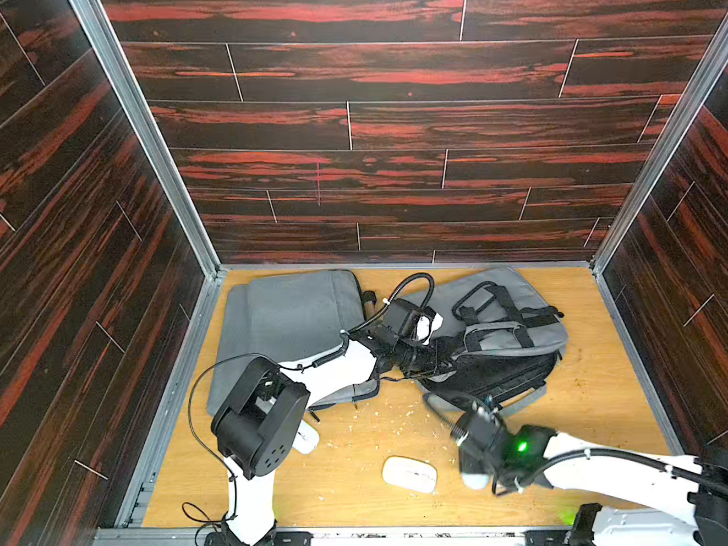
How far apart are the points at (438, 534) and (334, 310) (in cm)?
54.6
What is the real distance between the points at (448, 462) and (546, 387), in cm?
30.3
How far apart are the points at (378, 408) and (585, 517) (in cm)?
45.3
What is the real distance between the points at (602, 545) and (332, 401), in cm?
56.1
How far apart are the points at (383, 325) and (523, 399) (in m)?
0.42
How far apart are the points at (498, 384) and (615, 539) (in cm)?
40.0
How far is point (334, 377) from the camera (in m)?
0.58
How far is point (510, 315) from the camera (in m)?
0.98
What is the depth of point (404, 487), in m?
0.83
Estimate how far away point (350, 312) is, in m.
1.03
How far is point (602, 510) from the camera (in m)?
0.65
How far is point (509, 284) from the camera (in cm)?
109.7
